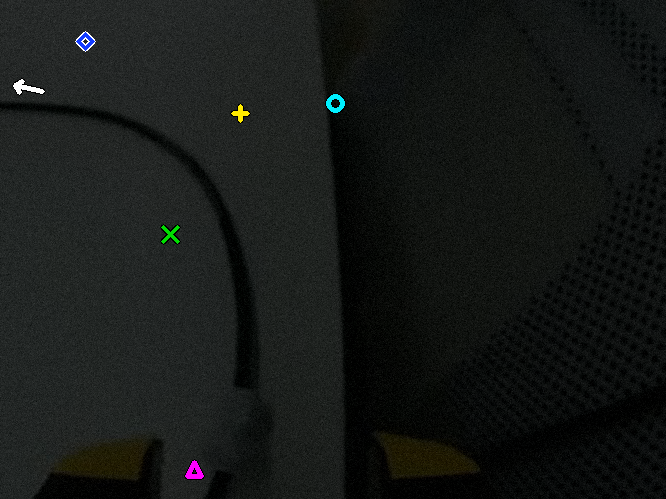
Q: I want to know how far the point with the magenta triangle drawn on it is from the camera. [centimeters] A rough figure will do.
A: 14 cm
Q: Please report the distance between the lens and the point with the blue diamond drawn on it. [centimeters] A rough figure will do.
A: 26 cm
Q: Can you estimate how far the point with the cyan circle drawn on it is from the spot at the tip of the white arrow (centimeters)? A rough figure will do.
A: 24 cm
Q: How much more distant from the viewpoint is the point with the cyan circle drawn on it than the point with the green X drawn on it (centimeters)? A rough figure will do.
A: 7 cm
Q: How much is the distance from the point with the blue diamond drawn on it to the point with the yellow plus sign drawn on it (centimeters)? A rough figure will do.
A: 16 cm
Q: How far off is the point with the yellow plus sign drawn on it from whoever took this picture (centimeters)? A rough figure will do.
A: 24 cm
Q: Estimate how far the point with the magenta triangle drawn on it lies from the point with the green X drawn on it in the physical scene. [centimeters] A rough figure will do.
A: 11 cm
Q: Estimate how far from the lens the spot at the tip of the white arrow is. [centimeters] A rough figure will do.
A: 23 cm
